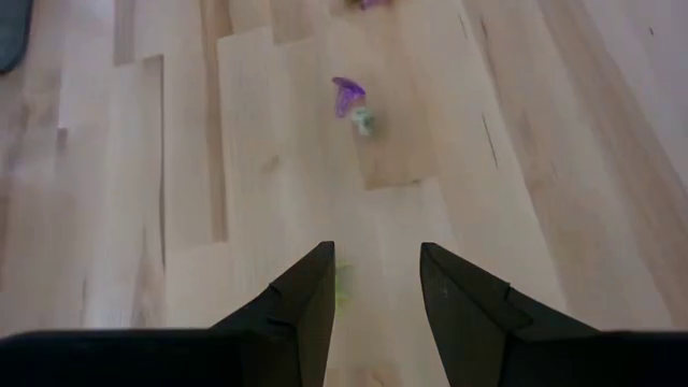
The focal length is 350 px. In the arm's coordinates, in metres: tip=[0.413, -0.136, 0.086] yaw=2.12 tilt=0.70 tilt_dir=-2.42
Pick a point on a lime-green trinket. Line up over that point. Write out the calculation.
Lime-green trinket: pixel (343, 284)
Spot straight below the gripper: (388, 284)
Gap right in the picture ≈ -0.026 m
Gap up in the picture ≈ 0.000 m
Picture right, in the arm's axes = (cos(yaw), sin(yaw)) = (cos(2.12), sin(2.12)) = (-0.522, 0.853)
Picture up, in the arm's axes = (-sin(yaw), cos(yaw)) = (-0.853, -0.522)
Move = gap right · picture right + gap up · picture up = -0.026 · (-0.522, 0.853) + 0.000 · (-0.853, -0.522) = (0.014, -0.022) m
Target = tip + move = (0.413, -0.136) + (0.014, -0.022) = (0.427, -0.158) m
Distance to move = √(0.014² + (-0.022)²) = 0.026 m
Already lined up (within 0.02 m)? 0.026 ≥ 0.02, so no
